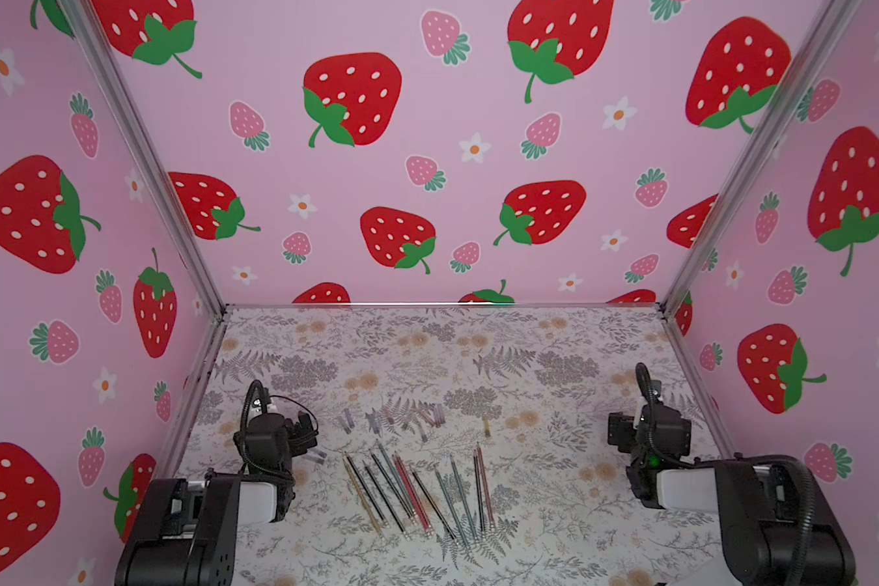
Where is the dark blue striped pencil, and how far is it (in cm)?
(365, 465), 95.8 cm
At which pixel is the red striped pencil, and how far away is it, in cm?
(424, 516), 89.0 cm
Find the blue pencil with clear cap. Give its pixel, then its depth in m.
(406, 499), 0.910 m
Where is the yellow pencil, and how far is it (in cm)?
(351, 473), 94.9 cm
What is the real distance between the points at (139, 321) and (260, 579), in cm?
54.6
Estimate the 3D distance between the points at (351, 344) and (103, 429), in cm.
53.5
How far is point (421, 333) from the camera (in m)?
1.192
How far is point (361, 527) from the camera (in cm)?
88.2
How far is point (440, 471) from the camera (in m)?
0.951
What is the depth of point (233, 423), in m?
1.021
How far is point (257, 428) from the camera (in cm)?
74.5
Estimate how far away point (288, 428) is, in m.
0.864
